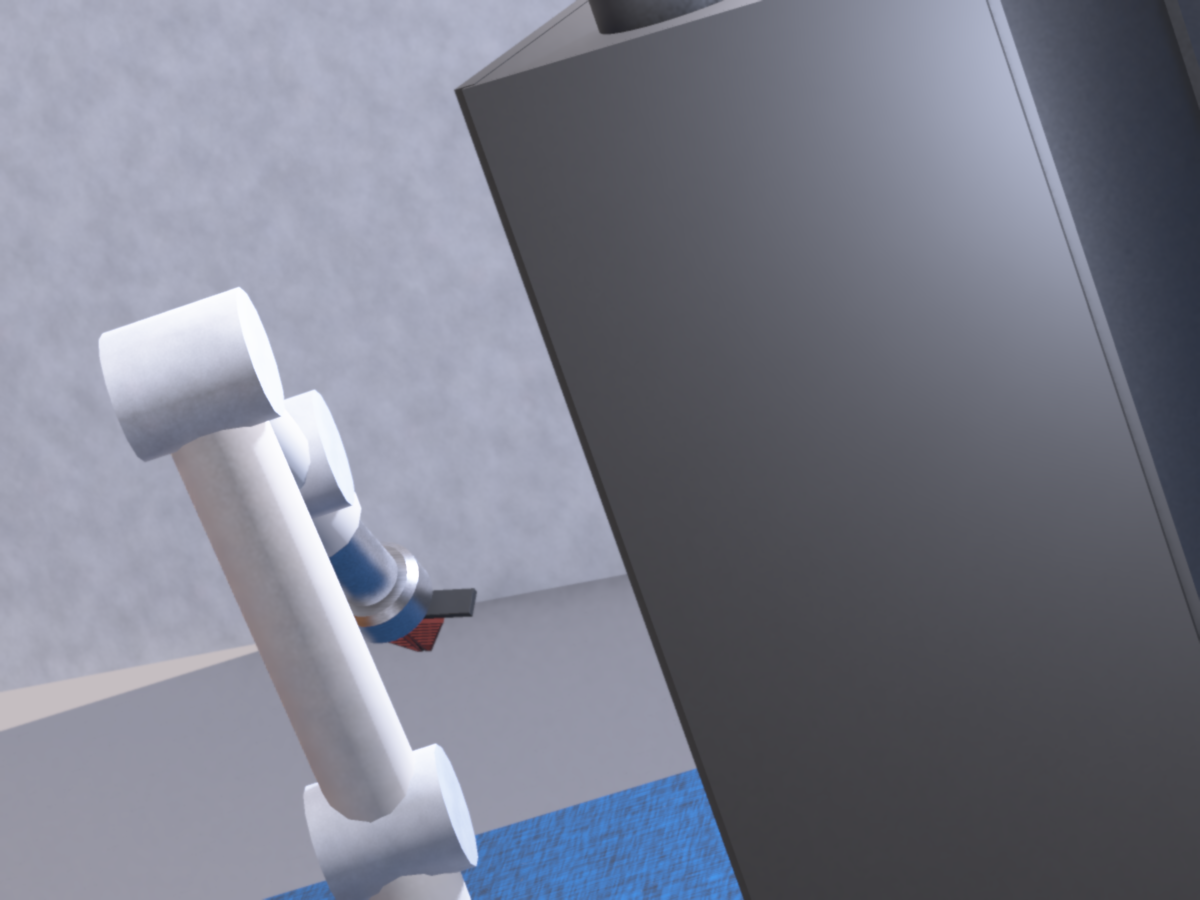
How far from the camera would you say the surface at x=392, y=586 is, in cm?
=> 316
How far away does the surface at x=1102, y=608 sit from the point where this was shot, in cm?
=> 227
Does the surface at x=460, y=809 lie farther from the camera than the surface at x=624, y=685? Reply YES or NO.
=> NO
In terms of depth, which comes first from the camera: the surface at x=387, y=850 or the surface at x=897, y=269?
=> surface at x=897, y=269
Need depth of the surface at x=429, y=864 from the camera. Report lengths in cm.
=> 286
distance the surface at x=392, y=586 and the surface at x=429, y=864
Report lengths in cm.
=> 34
